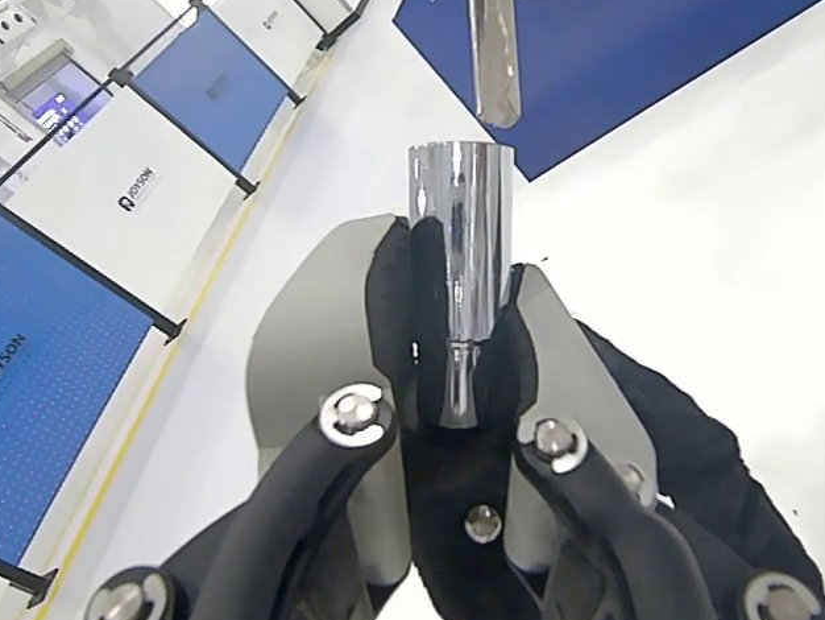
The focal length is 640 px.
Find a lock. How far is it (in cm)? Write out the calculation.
Location: (457, 209)
Edge pixels: (455, 425), (461, 141)
Apparent size = sqrt((461 - 455)^2 + (425 - 141)^2) = 284 px
True size: about 5.1 cm
Distance from the camera = focal length * true size / apparent size = 640 * 5.1 / 284 = 11.5 cm
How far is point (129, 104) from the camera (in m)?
3.937
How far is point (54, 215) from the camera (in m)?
3.245
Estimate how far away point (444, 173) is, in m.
0.116
